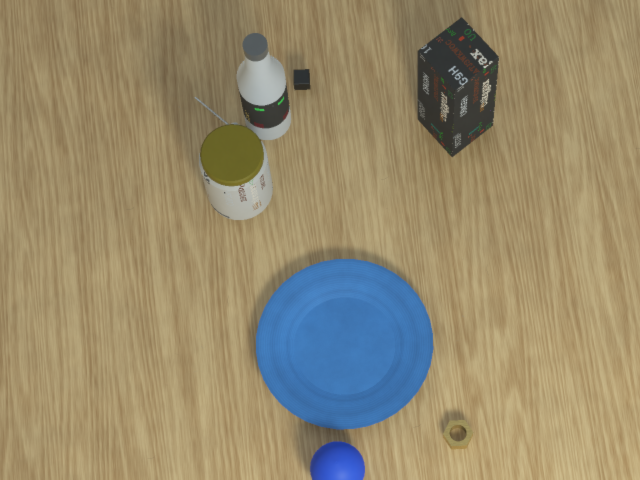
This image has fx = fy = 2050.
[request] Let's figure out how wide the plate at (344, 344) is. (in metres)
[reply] about 0.22 m
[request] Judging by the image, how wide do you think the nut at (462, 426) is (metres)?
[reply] about 0.04 m
